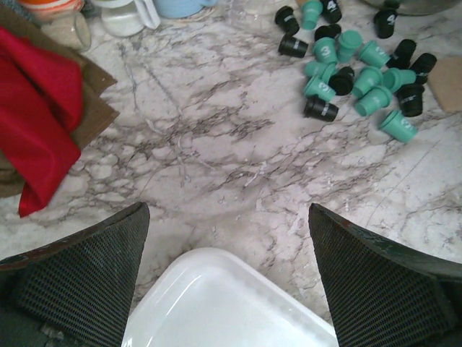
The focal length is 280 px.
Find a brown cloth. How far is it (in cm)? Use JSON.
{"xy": [99, 115], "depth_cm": 43.2}
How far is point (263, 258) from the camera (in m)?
0.342
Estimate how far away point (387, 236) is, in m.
0.351
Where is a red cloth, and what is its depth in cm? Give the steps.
Position in the image: (40, 82)
Edge pixels: (41, 49), (41, 208)
Apparent size = 208 - 49 = 159 px
Actual size: about 20.8 cm
Distance from the camera = focal length * actual size / apparent size = 280 * 20.8 / 159 = 36.6 cm
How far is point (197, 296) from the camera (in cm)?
32.4
